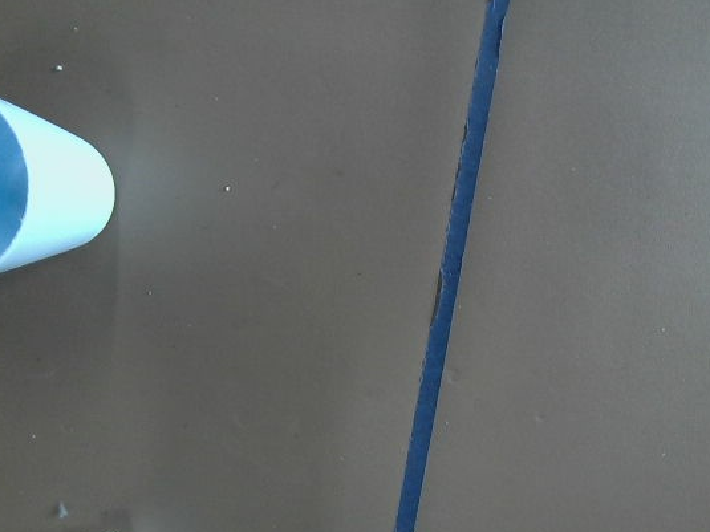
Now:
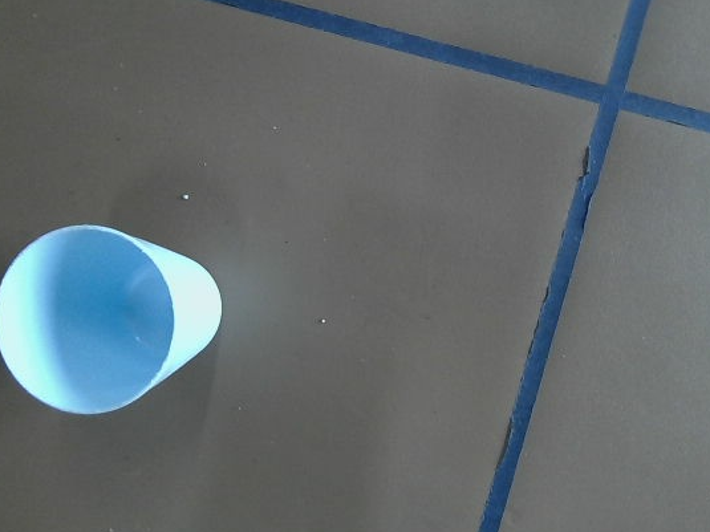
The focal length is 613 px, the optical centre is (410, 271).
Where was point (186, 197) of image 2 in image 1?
[60, 68]
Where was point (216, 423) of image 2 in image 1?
[128, 312]
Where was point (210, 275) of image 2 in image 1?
[96, 150]
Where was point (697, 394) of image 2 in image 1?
[635, 224]
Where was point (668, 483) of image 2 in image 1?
[612, 321]
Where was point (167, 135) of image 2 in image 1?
[30, 1]
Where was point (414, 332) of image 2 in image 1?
[327, 190]
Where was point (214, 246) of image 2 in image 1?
[98, 119]
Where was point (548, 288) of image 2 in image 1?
[467, 126]
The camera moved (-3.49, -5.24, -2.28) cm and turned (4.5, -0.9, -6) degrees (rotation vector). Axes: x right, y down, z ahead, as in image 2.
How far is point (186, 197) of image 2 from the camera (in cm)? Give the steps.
Same point in image 1: (60, 68)
Lens distortion: small
With the camera's turn undone = (60, 68) rotated by (-4.5, 0.9, 6) degrees = (101, 88)
Shift in y = 88 − 197 = -109 px
Pixels from centre = 88 − 271 = -183 px
Depth = (focal length × move down − pixels from centre × move ahead) / shift = (613 × (-5.24) − (-183) × (-2.28)) / (-109) = (-3212.12 − 417.24) / (-109) = -3629.36 / (-109) = 33.3 cm
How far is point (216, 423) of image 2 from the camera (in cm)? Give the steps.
Same point in image 1: (128, 312)
Lens distortion: small
With the camera's turn undone = (128, 312) rotated by (-4.5, 0.9, 6) degrees = (133, 331)
Shift in y = 331 − 423 = -92 px
Pixels from centre = 331 − 271 = 60 px
Depth = (focal length × move down − pixels from centre × move ahead) / shift = (613 × (-5.24) − 60 × (-2.28)) / (-92) = (-3212.12 − (-136.8)) / (-92) = -3075.32 / (-92) = 33.4 cm
